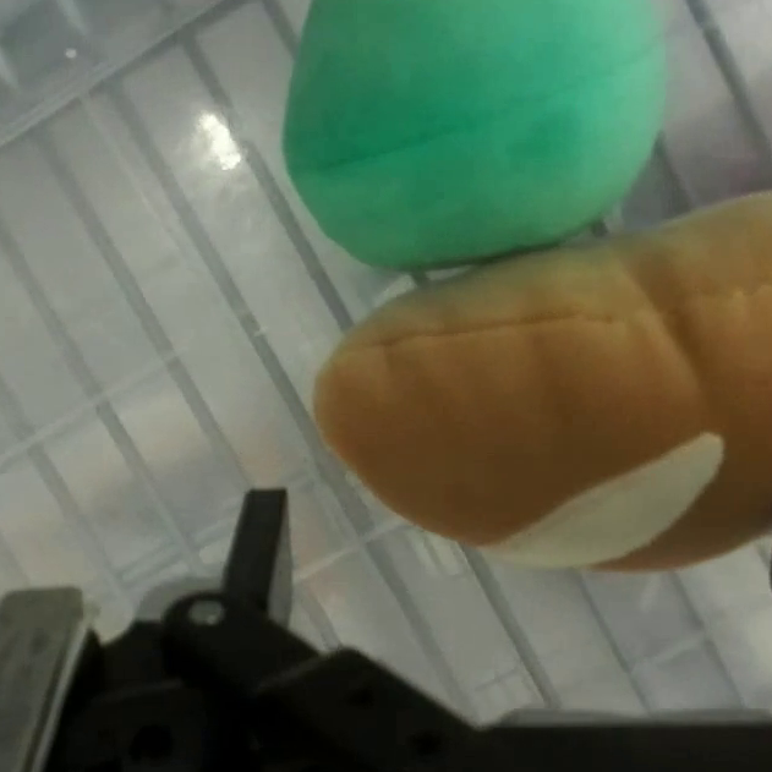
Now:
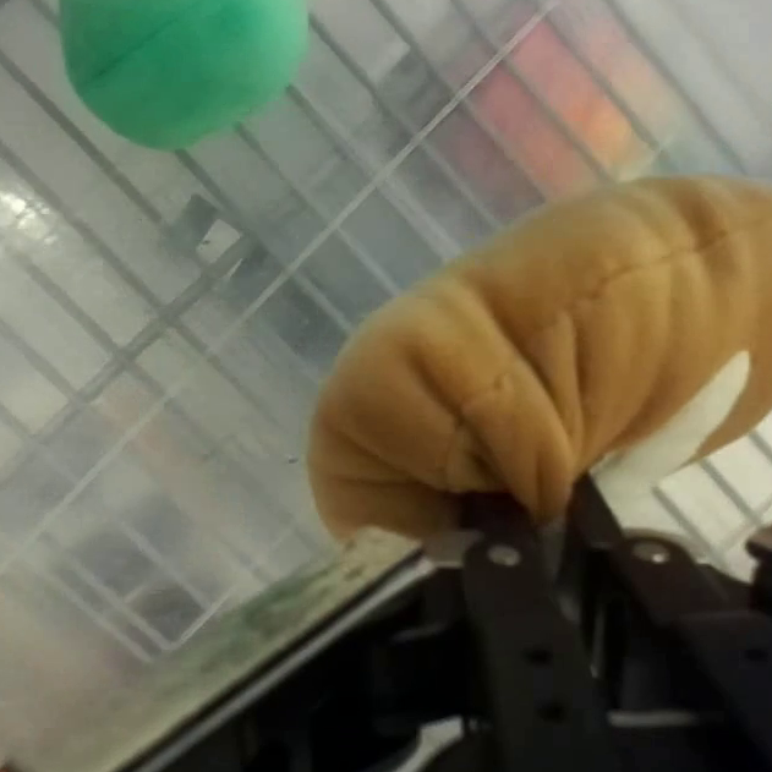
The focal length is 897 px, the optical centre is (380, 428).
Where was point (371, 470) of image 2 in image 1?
moved
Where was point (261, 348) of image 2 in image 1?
[438, 550]
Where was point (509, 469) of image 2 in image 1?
moved
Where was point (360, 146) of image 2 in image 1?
hidden
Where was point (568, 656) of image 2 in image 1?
on the gripper
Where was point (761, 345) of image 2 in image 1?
moved
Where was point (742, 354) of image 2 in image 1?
moved
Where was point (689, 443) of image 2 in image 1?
moved
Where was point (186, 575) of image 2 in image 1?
out of view
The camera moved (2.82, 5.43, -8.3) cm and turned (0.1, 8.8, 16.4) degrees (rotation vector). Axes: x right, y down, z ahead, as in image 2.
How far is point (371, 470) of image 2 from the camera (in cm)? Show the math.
In image 1: it moved, so can't triangulate
Depth by eye: about 16.2 cm
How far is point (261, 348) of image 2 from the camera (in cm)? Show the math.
In image 1: (438, 550)
Lens distortion: small
Without the rotation = (438, 550) rotated by (-0.1, -8.8, -16.4) degrees = (334, 550)
Disparity in y = 550 - 348 = 202 px
Pixels from centre = 550 - 428 = 122 px
Depth = (focal length * move down - pixels from centre * move ahead) / disparity = (897 * 5.43 - 122 * (-8.3)) / 202 = (4870.71 - (-1012.6)) / 202 = 5883.31 / 202 = 29.1 cm
